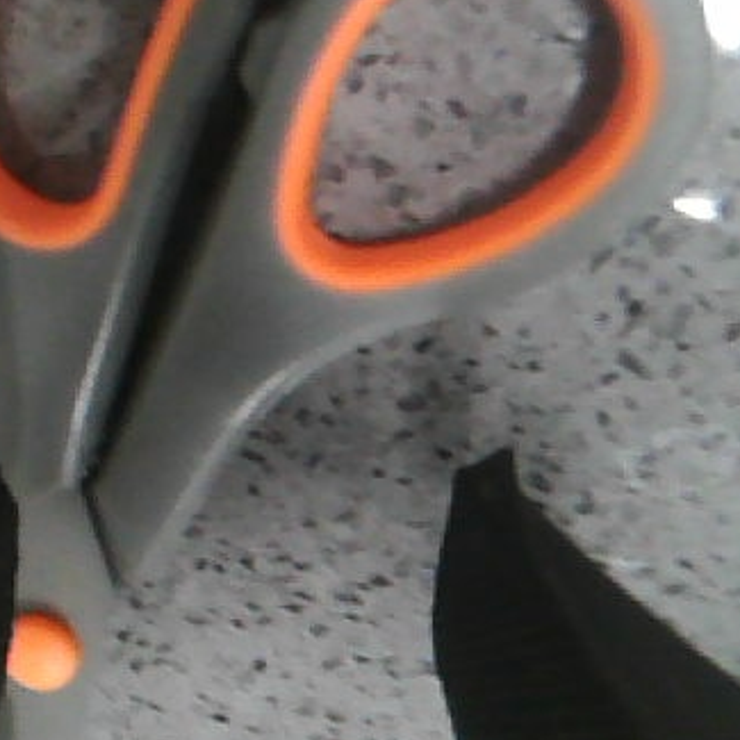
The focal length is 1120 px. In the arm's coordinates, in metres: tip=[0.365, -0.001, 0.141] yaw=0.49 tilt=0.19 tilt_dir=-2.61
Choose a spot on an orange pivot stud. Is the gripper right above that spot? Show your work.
Orange pivot stud: pixel (44, 650)
Spot straight below the gripper: (254, 460)
Error right in the image ≈ -0.023 m
Error up in the image ≈ -0.023 m
Image right, in the arm's axes = (cos(yaw), sin(yaw)) = (cos(0.49), sin(0.49)) = (0.882, 0.471)
Image up, in the arm's axes = (-sin(yaw), cos(yaw)) = (-0.471, 0.882)
Move = error right × image right + error up × image up = -0.023 × (0.882, 0.471) + (-0.023) × (-0.471, 0.882) = (-0.009, -0.031) m
New position = tip + move = (0.365, -0.001) + (-0.009, -0.031) = (0.356, -0.032) m
Distance to move = √((-0.009)² + (-0.031)²) = 0.032 m
Lined up (within 0.02 m)? 0.032 ≥ 0.02, so no
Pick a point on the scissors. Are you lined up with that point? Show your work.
Scissors: pixel (187, 119)
Spot straight below the gripper: (254, 460)
Error right in the image ≈ -0.007 m
Error up in the image ≈ 0.044 m
Image right, in the arm's axes = (cos(yaw), sin(yaw)) = (cos(0.49), sin(0.49)) = (0.882, 0.471)
Image up, in the arm's axes = (-sin(yaw), cos(yaw)) = (-0.471, 0.882)
Move = error right × image right + error up × image up = -0.007 × (0.882, 0.471) + 0.044 × (-0.471, 0.882) = (-0.027, 0.036) m
New position = tip + move = (0.365, -0.001) + (-0.027, 0.036) = (0.338, 0.035) m
Distance to move = √((-0.027)² + 0.036²) = 0.045 m
Lined up (within 0.02 m)? 0.045 ≥ 0.02, so no
